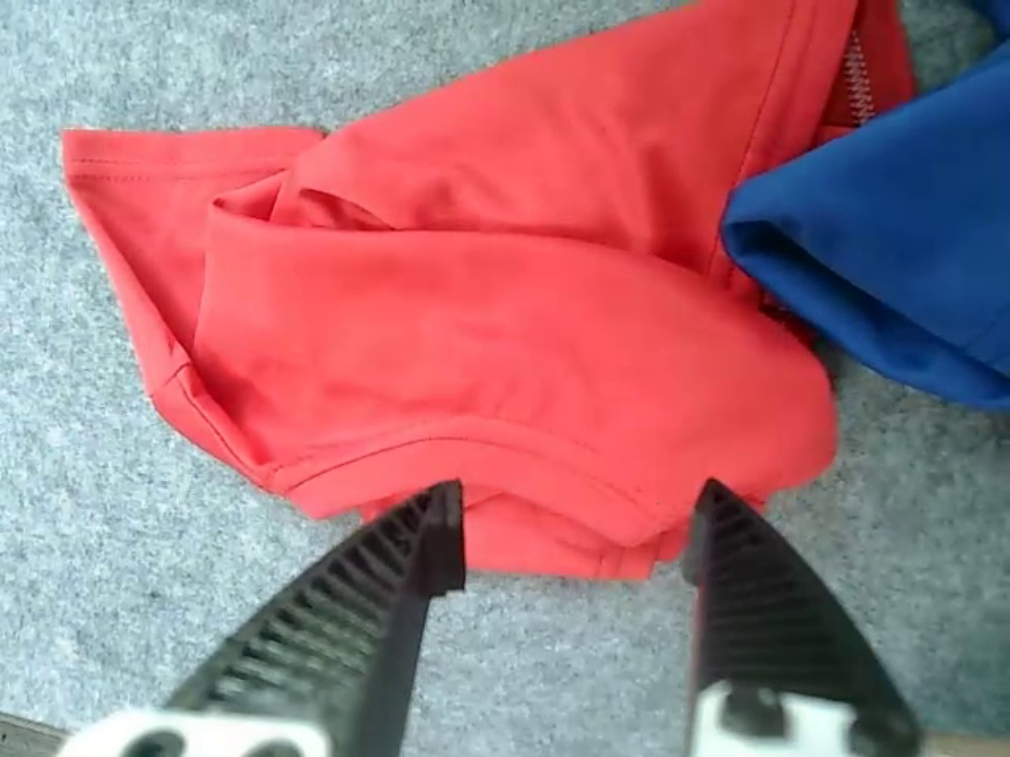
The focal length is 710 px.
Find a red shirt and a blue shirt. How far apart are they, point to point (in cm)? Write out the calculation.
Red shirt: pixel (521, 314), depth: about 21.8 cm
Blue shirt: pixel (900, 220), depth: about 17.5 cm
Offset across the image: about 9.3 cm
Depth offset = 21.8 - 17.5 = 4.3 cm
Total distance = sqrt(offset across the image^2 + depth offset^2) = sqrt(9.3^2 + 4.3^2) = 10.2 cm
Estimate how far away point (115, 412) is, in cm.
29.2
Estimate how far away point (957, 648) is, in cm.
23.3
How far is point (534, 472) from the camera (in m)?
0.225
